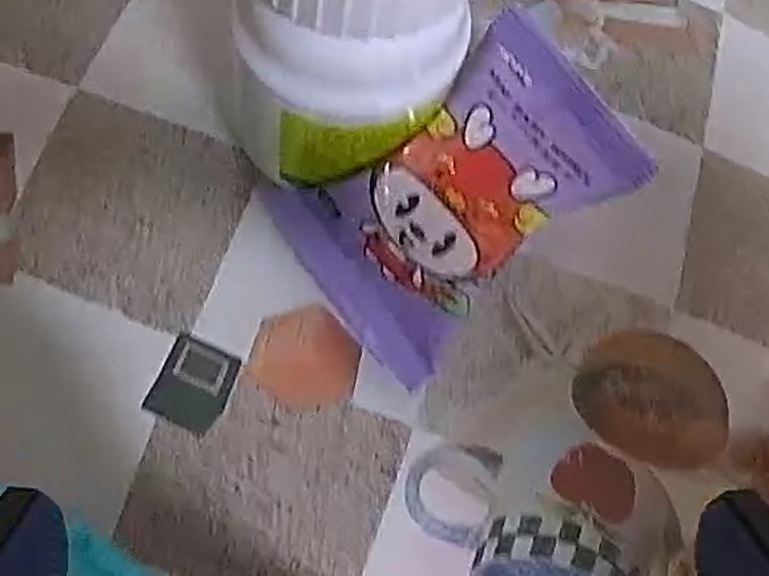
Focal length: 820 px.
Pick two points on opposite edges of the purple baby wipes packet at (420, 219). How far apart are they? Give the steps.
True size ≈ 9.3 cm
Endpoints: (330, 299), (582, 79)
Size in the image = sqrt((582 - 330)^2 + (299 - 79)^2) = 335 px
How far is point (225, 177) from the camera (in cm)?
23.8
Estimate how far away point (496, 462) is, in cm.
22.0
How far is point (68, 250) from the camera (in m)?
0.225
